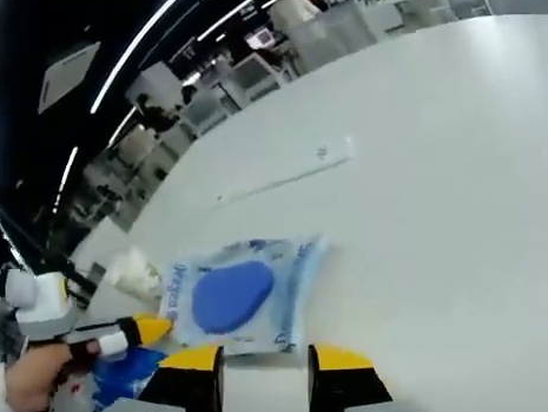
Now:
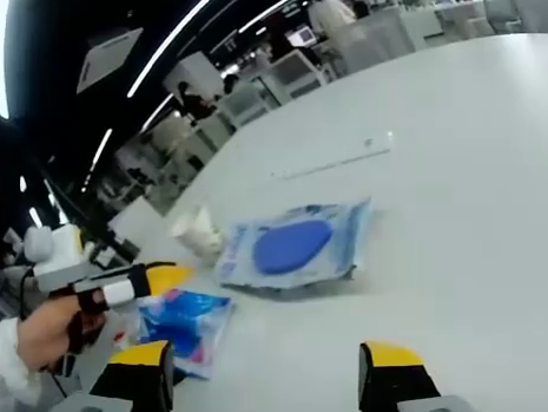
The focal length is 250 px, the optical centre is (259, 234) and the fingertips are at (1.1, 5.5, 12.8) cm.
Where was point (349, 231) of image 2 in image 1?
[291, 287]
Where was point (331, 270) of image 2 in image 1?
[270, 340]
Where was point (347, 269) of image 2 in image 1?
[285, 344]
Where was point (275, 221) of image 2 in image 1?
[216, 260]
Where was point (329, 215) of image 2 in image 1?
[274, 255]
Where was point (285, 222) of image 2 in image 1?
[227, 262]
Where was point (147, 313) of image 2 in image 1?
[96, 371]
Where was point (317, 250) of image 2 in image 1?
[257, 306]
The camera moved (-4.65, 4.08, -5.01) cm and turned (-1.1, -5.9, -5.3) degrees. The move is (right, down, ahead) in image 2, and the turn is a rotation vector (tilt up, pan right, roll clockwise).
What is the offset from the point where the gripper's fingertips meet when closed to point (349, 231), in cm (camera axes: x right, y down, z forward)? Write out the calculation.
Match in image 1: (291, 287)
Lens distortion: small
Without the rotation = (291, 287) rotated by (1.1, 5.9, 5.3) degrees = (312, 287)
Disparity in y = 287 - 231 = 56 px
Pixels from centre = 287 - 234 = 53 px
Depth = (focal length · move down - pixels from centre · move ahead) / disparity = (250 · 4.08 - 53 · (-5.01)) / 56 = (1020 - (-265.53)) / 56 = 1285.53 / 56 = 23.0 cm
Right of the camera ≈ 8.6 cm
Down from the camera ≈ -0.2 cm
From the fingertips = (right, down, depth) - fingertips = (8.6, -0.2, 23.0) - (1.1, 5.5, 12.8) = (7.5, -5.7, 10.2) cm
Would the fingertips close on that exact spot? no
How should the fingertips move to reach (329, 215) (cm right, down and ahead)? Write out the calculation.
Match in image 1: (274, 255)
Lens distortion: small
Without the rotation = (274, 255) rotated by (1.1, 5.9, 5.3) degrees = (298, 253)
Disparity in y = 253 - 215 = 38 px
Pixels from centre = 253 - 234 = 19 px
Depth = (focal length · move down - pixels from centre · move ahead) / disparity = (250 · 4.08 - 19 · (-5.01)) / 38 = (1020 - (-95.19)) / 38 = 1115.19 / 38 = 29.3 cm
Right of the camera ≈ 8.3 cm
Down from the camera ≈ -2.3 cm
From the fingertips = (right, down, depth) - fingertips = (8.3, -2.3, 29.3) - (1.1, 5.5, 12.8) = (7.2, -7.8, 16.5) cm
Would the fingertips close on that exact spot? no
